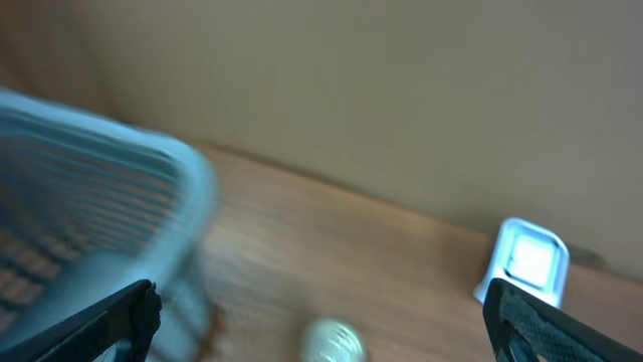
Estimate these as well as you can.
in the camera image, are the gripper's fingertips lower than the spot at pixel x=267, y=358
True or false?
False.
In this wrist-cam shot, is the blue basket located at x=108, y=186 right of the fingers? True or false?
False.
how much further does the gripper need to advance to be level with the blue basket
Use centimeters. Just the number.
24.2
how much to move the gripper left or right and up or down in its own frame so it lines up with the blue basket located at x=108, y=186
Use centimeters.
23.3 left and 8.7 down
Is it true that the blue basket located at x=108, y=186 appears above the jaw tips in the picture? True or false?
True.
